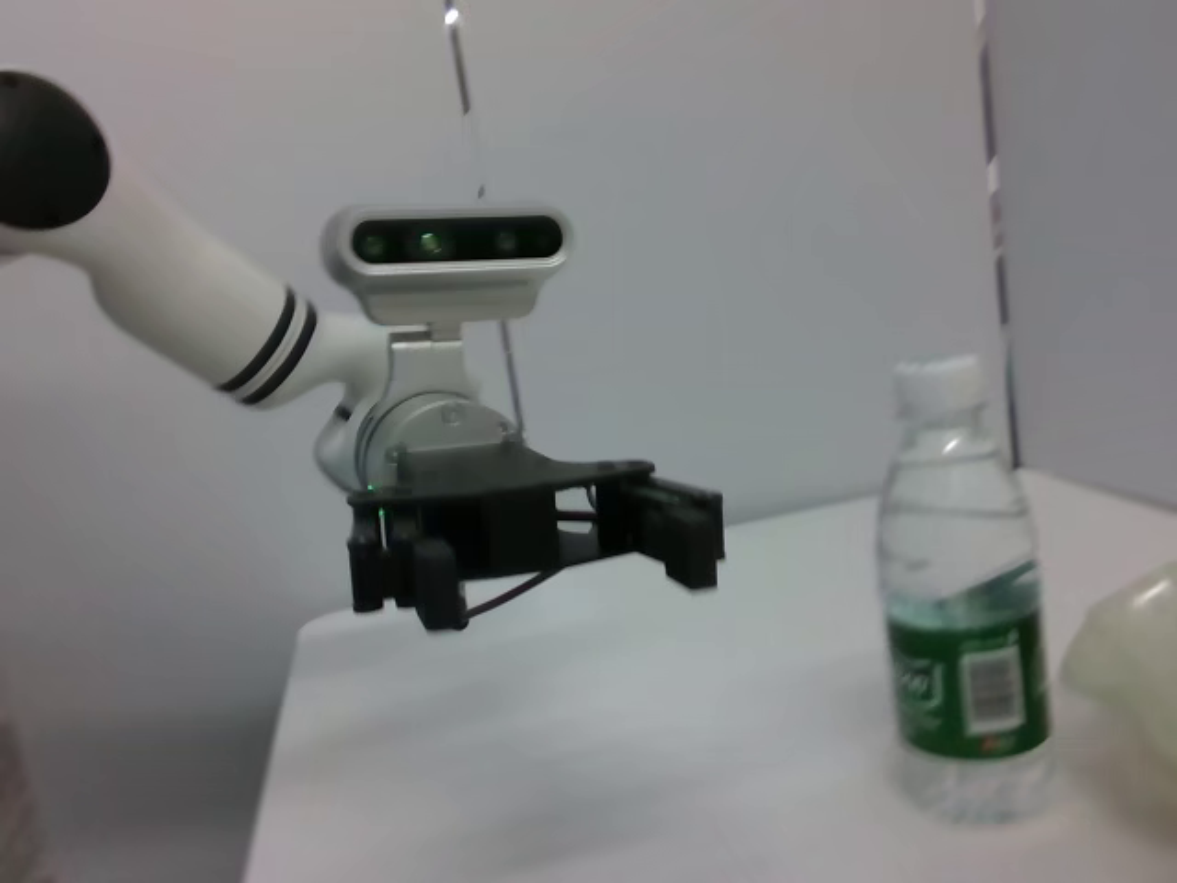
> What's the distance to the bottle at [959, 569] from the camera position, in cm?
It's roughly 41.6 centimeters from the lens.
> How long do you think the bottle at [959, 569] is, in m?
0.179 meters or so.
